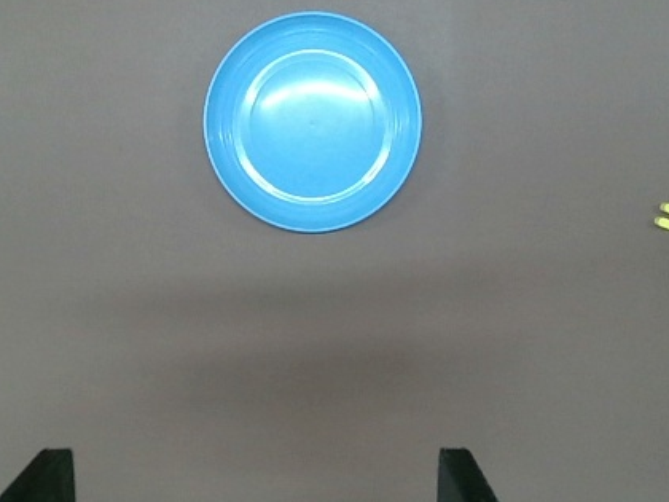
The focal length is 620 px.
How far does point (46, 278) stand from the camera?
0.59 m

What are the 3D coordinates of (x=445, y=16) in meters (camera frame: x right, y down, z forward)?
(0.101, -0.215, 0.565)

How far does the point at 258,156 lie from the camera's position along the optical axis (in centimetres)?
57.6

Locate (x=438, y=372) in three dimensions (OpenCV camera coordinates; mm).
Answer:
(102, 119, 623)

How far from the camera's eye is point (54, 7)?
1.806 ft

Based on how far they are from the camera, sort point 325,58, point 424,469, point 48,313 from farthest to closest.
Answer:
point 424,469 > point 48,313 > point 325,58

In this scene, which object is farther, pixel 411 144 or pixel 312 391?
pixel 312 391

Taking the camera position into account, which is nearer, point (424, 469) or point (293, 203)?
point (293, 203)

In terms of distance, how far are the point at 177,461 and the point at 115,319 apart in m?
0.16

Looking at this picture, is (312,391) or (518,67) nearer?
(518,67)

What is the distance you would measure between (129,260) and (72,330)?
94 mm

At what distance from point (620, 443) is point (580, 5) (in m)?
0.43

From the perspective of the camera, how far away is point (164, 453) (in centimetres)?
62.9

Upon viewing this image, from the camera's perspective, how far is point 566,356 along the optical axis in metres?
0.62

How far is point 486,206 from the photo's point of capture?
0.60 m

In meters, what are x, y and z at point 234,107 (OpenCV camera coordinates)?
(-0.092, -0.133, 0.562)

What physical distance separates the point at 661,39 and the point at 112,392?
0.63m

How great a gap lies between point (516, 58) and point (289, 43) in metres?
0.21

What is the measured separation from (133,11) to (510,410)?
0.53 metres

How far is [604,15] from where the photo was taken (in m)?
0.57

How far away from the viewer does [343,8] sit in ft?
1.84

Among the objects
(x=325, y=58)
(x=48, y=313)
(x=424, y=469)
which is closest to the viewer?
(x=325, y=58)

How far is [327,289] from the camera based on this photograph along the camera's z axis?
1.985 ft
